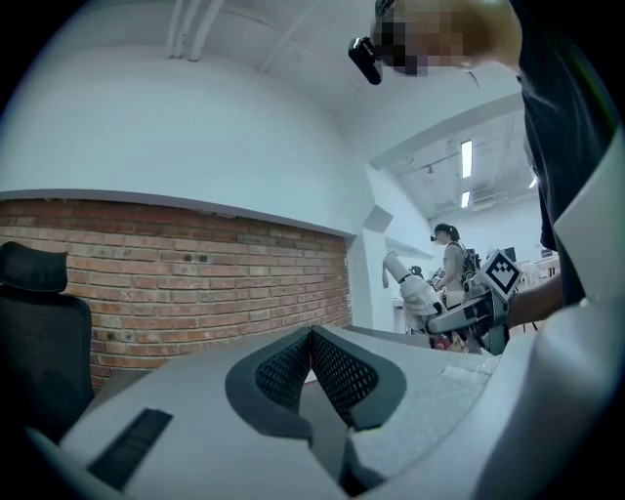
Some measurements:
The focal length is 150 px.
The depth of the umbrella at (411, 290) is 23 centimetres.
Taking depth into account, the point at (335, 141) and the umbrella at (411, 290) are 171 centimetres apart.
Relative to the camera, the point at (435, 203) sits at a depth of 372 centimetres.
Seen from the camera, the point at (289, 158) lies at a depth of 90 centimetres.
